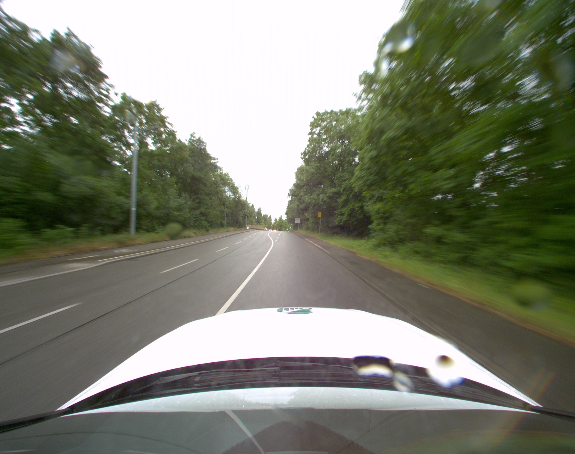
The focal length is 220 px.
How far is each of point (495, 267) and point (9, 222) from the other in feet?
61.4

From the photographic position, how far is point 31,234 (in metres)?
9.11

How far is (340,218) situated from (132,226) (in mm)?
18542

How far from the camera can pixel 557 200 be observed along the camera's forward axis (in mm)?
5185

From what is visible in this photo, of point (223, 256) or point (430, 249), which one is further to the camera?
point (223, 256)

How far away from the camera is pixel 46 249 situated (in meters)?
9.76

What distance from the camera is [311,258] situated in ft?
32.6

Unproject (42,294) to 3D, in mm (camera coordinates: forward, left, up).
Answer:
(4943, 5730, -1557)

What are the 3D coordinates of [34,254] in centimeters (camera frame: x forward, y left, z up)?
(917, 1094, -120)

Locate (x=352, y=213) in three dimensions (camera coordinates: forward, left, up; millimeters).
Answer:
(22329, -6322, 1278)

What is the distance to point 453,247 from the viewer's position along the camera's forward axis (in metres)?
7.33

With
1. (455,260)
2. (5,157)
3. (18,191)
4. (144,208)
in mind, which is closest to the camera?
(455,260)

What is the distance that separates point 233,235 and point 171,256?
70.0 ft

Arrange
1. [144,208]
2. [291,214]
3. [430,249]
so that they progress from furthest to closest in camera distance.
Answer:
[291,214] → [144,208] → [430,249]

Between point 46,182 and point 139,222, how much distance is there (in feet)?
25.7

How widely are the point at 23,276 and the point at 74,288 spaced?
295 centimetres

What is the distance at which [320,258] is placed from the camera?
1003 centimetres

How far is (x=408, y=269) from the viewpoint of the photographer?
6.29m

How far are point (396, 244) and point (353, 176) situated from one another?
3625 millimetres

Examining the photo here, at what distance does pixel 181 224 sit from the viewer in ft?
92.3

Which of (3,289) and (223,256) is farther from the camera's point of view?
(223,256)

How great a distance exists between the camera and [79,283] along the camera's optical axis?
5.98 meters
